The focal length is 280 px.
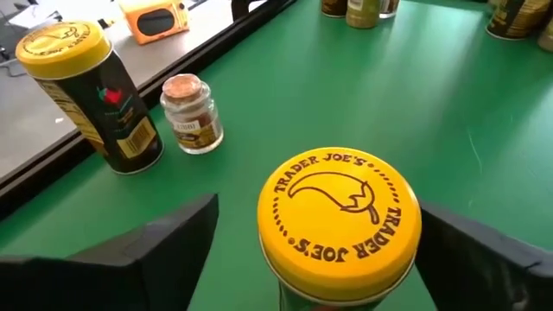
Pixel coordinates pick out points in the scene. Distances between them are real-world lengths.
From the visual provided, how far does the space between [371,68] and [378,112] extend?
0.08 meters

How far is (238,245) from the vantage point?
0.624 ft

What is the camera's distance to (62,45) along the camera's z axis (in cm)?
16.2

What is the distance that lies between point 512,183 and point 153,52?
88.05 inches

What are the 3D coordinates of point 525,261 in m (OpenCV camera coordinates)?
(0.053, 0.022, 0.060)

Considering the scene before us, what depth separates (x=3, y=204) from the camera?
21.1 centimetres

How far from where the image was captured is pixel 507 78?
29.1 centimetres

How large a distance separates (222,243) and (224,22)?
2.41 m

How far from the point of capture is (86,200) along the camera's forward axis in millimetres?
221

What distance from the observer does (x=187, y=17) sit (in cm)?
217.3

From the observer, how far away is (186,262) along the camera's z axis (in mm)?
81

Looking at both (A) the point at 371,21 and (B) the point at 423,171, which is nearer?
(B) the point at 423,171

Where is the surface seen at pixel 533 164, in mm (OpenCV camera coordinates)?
(201, 5, 219)

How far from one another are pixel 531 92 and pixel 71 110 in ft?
1.31

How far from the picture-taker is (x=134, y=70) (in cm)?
186.0

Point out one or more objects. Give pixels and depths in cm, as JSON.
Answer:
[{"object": "small copper-lid jar", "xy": [192, 112], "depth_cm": 21.5}]

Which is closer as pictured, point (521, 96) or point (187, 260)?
point (187, 260)

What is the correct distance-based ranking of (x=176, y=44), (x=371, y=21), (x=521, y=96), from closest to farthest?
(x=521, y=96) < (x=371, y=21) < (x=176, y=44)
